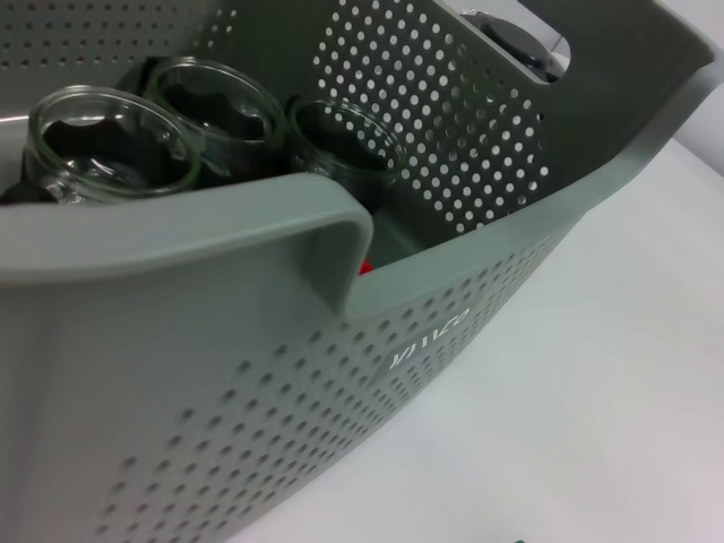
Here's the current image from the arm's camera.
Find the real distance, not the image one, between the spot at pixel (x=493, y=135) and the spot at pixel (x=169, y=105).
around 17.6 centimeters

Please estimate how far the spot at pixel (x=49, y=362) lies from the spot at pixel (x=558, y=333).
around 39.8 centimeters

Which is the more faraway one, the spot at pixel (x=375, y=197) or the spot at pixel (x=169, y=105)?
the spot at pixel (x=375, y=197)

Is the spot at pixel (x=558, y=333) less than 20 centimeters out from the lens?
no

From where this photo was taken, how far away is the spot at pixel (x=397, y=258)?
around 42.5 centimeters

Quick one: depth of the spot at pixel (x=493, y=135)?
around 38.8 centimeters

Between the spot at pixel (x=270, y=500) and the spot at pixel (x=49, y=362), which is at greater depth?
the spot at pixel (x=270, y=500)

